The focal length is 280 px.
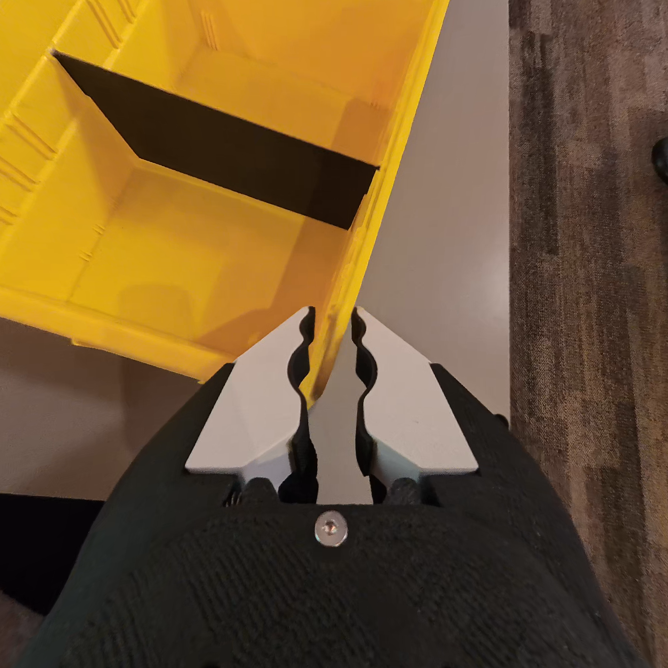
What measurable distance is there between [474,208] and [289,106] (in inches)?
7.52

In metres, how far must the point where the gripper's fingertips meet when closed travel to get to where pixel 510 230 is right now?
1.134

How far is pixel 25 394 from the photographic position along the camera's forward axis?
0.199 metres

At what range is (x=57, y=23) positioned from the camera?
159 millimetres

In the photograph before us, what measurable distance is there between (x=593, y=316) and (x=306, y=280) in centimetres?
120.5

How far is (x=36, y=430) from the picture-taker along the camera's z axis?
0.644 ft

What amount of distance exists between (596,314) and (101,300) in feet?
4.431

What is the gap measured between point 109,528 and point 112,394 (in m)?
0.192

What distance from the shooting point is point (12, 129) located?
0.153m

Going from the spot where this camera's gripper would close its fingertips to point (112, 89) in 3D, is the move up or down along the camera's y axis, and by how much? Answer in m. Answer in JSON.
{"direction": "up", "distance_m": 0.133}

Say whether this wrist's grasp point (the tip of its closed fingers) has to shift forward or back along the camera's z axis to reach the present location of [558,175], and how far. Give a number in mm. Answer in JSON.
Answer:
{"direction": "forward", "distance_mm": 921}

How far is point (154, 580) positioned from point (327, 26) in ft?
1.084

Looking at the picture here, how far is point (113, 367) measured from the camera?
0.208m

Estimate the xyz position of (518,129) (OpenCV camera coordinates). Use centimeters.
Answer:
(72.1, -79.9, 109.4)

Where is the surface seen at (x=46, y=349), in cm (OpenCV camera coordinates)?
(-21.1, 1.2, 20.6)

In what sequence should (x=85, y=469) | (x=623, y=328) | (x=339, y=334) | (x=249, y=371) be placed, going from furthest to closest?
(x=623, y=328)
(x=85, y=469)
(x=339, y=334)
(x=249, y=371)

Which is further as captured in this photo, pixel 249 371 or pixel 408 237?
pixel 408 237

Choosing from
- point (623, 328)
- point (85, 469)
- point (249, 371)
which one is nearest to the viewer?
point (249, 371)

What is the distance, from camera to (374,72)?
23.8 centimetres

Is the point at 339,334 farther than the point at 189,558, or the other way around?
the point at 339,334

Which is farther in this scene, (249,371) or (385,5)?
(385,5)

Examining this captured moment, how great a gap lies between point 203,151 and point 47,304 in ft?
0.446

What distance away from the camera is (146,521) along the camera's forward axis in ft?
0.179

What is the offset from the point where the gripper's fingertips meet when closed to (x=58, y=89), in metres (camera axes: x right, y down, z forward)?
(-0.164, -0.133, 0.014)

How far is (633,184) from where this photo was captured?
1.099 meters

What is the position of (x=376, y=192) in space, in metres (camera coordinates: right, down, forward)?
(0.022, -0.072, 0.142)

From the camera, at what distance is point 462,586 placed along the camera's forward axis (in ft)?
0.142
